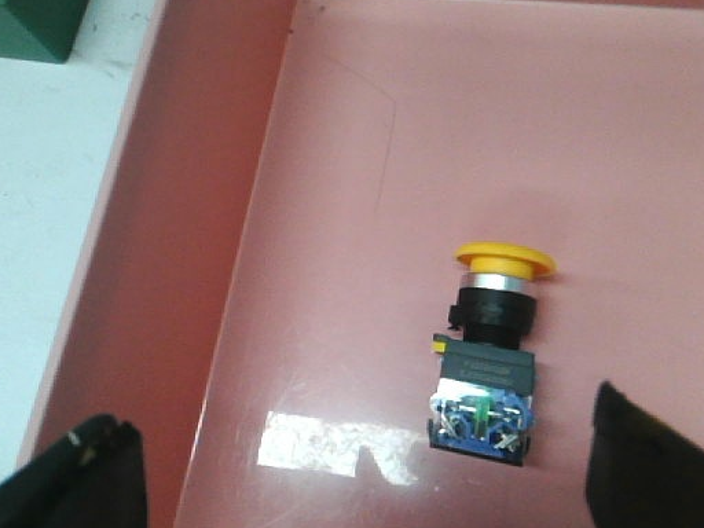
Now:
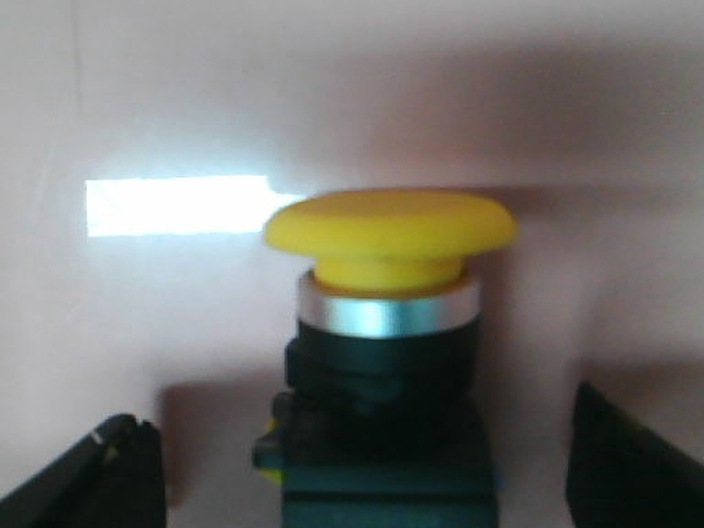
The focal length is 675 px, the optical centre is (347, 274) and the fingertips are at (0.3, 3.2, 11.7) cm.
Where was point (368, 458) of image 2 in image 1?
[482, 342]
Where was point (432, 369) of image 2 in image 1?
[516, 308]
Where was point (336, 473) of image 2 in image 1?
[468, 345]
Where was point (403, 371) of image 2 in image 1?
[505, 304]
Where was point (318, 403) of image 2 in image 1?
[463, 322]
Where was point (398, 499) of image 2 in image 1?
[493, 360]
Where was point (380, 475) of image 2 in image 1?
[487, 348]
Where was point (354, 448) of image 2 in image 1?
[476, 339]
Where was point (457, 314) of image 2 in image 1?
[529, 291]
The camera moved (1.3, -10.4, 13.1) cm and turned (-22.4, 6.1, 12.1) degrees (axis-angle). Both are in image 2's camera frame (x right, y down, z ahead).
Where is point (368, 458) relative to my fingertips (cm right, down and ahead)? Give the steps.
Match in image 1: (482, 342)
Lens distortion: small
Corrected for the turn = (482, 342) rotated by (22.4, -6.1, -12.1) degrees = (395, 51)
Disparity in y = 51 - 458 = -407 px
Pixels from centre = 51 - 274 = -223 px
Depth = (focal length · move down - pixels from centre · move ahead) / disparity = (675 · (-10.4) - (-223) · 13.1) / (-407) = (-7020 - (-2921.3)) / (-407) = -4098.7 / (-407) = 10.1 cm
Right of the camera = (x - centre x) · depth / focal length = (368 - 347) · 10.1 / 675 = 0.3 cm
Down from the camera = (y - centre y) · depth / focal length = (458 - 274) · 10.1 / 675 = 2.8 cm
Offset = (right, down, depth) - fingertips = (0.3, 2.8, 10.1) - (0.3, 3.2, 11.7) = (0.0, -0.4, -1.6) cm
Between the fingers? yes
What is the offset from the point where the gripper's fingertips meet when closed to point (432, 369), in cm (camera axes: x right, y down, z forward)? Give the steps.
Match in image 1: (516, 308)
Lens distortion: small
Corrected for the turn = (516, 308) rotated by (22.4, -6.1, -12.1) degrees = (424, 7)
Disparity in y = 7 - 369 = -362 px
Pixels from centre = 7 - 274 = -267 px
Depth = (focal length · move down - pixels from centre · move ahead) / disparity = (675 · (-10.4) - (-267) · 13.1) / (-362) = (-7020 - (-3497.7)) / (-362) = -3522.3 / (-362) = 9.7 cm
Right of the camera = (x - centre x) · depth / focal length = (432 - 347) · 9.7 / 675 = 1.2 cm
Down from the camera = (y - centre y) · depth / focal length = (369 - 274) · 9.7 / 675 = 1.4 cm
Offset = (right, down, depth) - fingertips = (1.2, 1.4, 9.7) - (0.3, 3.2, 11.7) = (0.9, -1.8, -2.0) cm
Between the fingers? no
